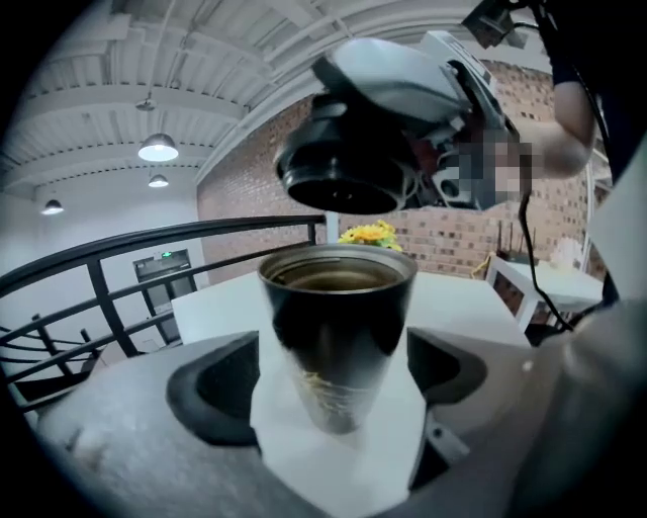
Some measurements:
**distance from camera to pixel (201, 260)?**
approximately 408cm

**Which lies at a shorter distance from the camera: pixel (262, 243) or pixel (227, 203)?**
pixel (262, 243)

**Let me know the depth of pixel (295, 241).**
approximately 168cm

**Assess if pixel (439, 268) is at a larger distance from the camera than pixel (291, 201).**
no

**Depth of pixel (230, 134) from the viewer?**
approximately 183cm

